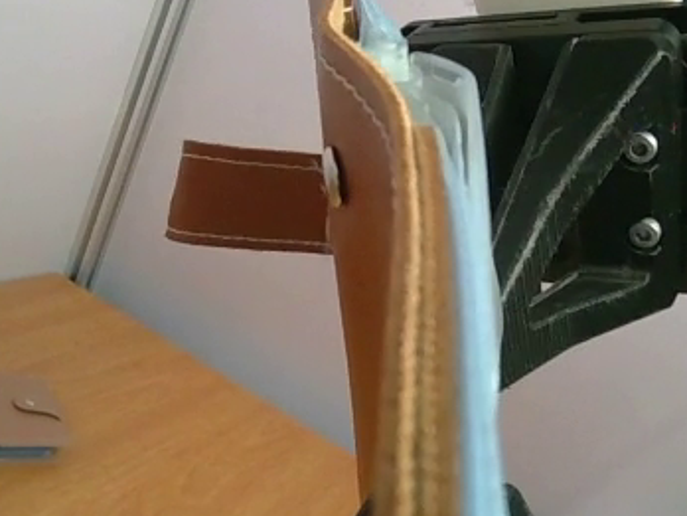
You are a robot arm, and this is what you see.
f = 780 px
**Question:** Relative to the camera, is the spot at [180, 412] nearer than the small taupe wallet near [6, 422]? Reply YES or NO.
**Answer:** NO.

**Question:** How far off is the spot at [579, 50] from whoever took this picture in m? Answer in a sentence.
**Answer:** Along the camera's viewing axis, the spot at [579, 50] is 0.156 m out.

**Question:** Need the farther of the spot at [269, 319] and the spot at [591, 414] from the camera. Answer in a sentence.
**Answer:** When the spot at [269, 319] and the spot at [591, 414] are compared by camera distance, the farther is the spot at [269, 319].

